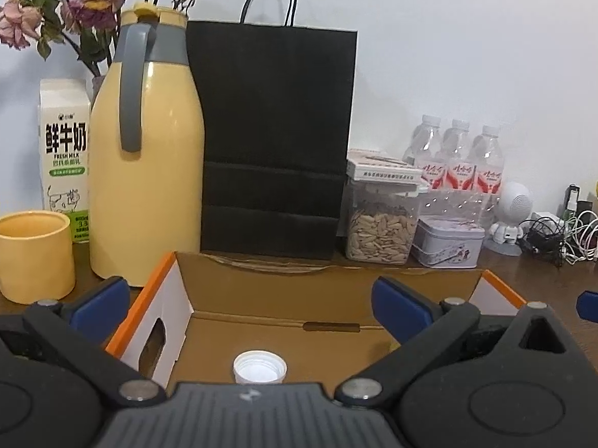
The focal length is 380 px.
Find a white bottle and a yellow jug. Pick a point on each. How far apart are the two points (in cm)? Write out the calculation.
White bottle: at (422, 154), depth: about 60.3 cm
Yellow jug: at (147, 115), depth: about 37.5 cm
Offset in the image plane: about 39.8 cm
Depth offset = 60.3 - 37.5 = 22.8 cm
Distance = sqrt(offset in the image plane^2 + depth offset^2) = sqrt(39.8^2 + 22.8^2) = 45.9 cm
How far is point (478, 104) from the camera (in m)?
0.605
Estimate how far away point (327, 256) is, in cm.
54.1
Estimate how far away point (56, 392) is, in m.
0.053
